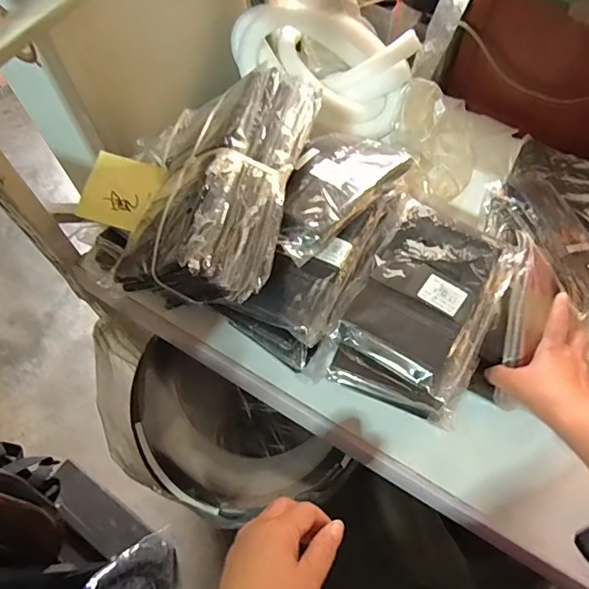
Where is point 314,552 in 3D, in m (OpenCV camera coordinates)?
(0.014, 0.187, 0.348)

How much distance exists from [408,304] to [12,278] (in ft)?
4.594

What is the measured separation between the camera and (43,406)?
1254mm

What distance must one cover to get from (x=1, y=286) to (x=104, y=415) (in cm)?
104.8

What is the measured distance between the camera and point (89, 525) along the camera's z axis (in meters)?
1.089

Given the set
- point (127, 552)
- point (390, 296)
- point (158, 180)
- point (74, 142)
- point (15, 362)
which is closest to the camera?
point (390, 296)

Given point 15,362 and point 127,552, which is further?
point 15,362

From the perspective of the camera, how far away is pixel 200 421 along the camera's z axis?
0.809 meters

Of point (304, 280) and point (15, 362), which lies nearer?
point (304, 280)

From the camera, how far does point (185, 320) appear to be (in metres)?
0.601

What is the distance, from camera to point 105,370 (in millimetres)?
698

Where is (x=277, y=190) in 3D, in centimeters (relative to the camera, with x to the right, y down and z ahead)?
(-1.7, -10.6, 49.8)

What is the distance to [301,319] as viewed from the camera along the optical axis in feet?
1.577

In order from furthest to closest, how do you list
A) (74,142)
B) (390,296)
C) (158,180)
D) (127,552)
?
(127,552) > (74,142) > (158,180) > (390,296)

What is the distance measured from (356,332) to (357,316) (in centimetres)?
1.6

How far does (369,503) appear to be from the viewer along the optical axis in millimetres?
1113

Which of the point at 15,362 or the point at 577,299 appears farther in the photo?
the point at 15,362

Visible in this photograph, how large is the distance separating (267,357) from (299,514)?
9.19 inches

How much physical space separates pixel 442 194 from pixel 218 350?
1.196ft

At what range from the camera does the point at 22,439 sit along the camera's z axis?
1.233 meters

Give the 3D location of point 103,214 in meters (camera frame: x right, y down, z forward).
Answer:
(-0.213, -0.090, 0.548)

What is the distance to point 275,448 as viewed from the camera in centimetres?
98.1

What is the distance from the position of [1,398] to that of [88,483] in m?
0.400
